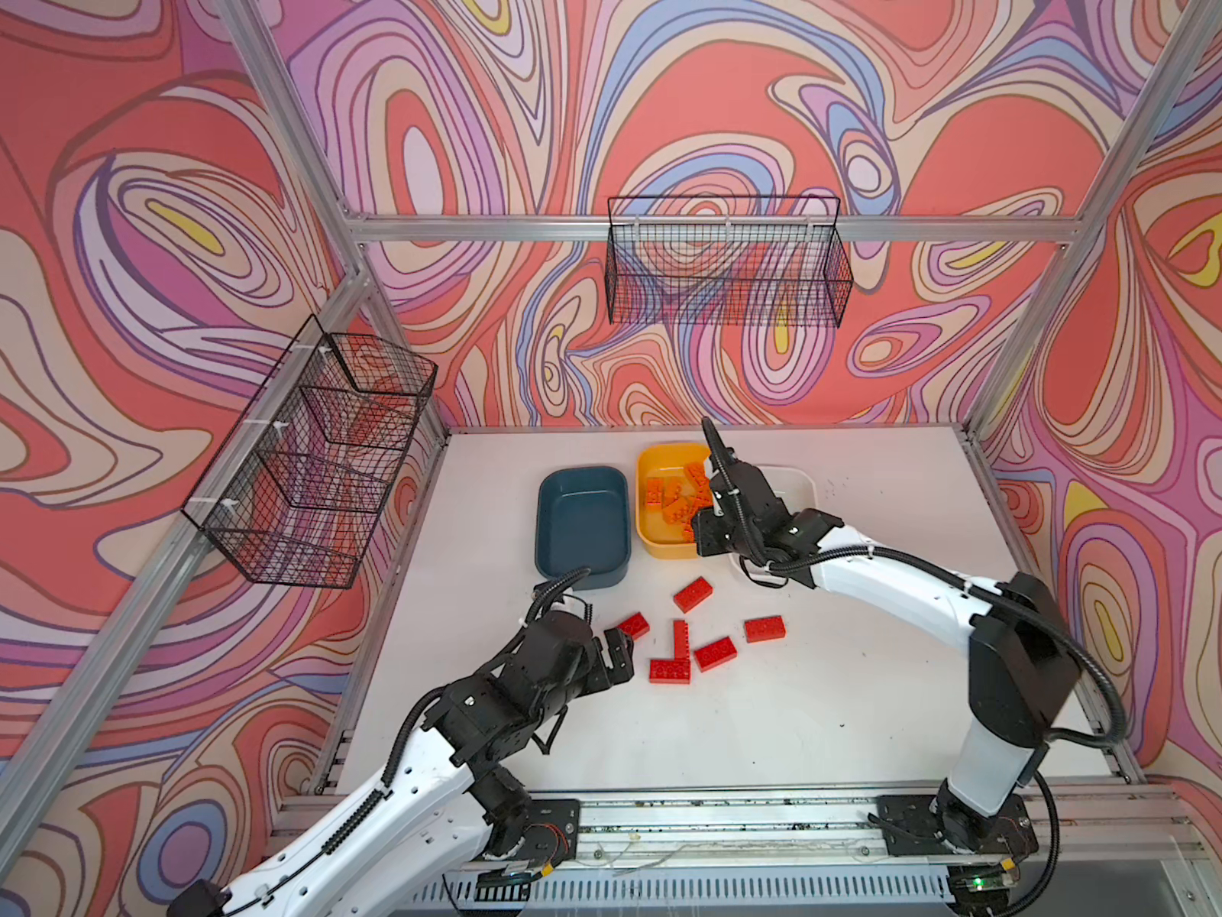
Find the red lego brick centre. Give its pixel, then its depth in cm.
(716, 652), 89.5 cm
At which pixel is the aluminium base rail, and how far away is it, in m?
(810, 846), 0.737 m
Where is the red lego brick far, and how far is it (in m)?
(689, 596), 0.971 m
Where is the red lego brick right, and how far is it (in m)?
(769, 628), 0.927 m
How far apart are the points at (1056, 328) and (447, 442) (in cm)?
124.0
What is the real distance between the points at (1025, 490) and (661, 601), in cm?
75.6
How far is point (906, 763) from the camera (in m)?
0.811
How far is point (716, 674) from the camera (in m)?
0.894
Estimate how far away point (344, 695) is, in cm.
91.4
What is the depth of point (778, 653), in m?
0.909
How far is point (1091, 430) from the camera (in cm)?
93.0
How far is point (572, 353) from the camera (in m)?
1.148
